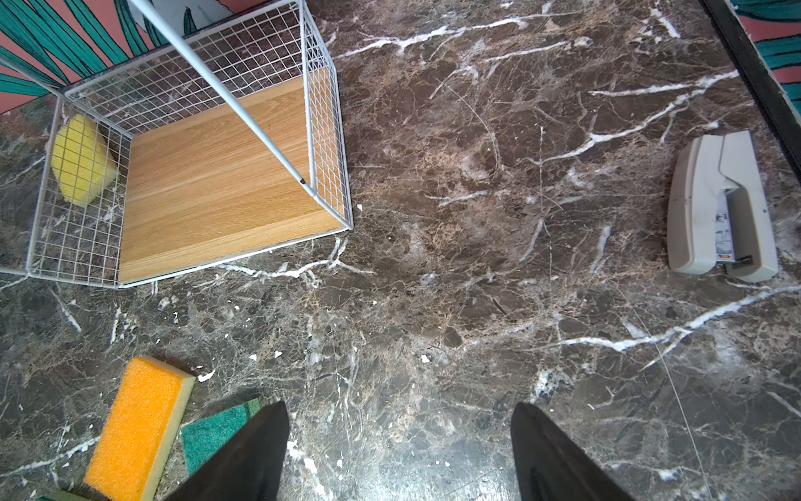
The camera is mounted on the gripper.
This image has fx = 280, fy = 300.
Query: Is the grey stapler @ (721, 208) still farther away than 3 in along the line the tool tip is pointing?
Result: yes
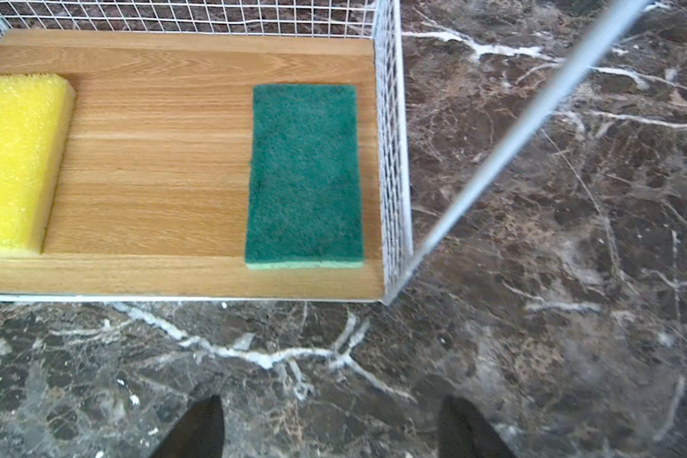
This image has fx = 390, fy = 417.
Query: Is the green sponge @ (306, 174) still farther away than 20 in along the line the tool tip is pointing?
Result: no
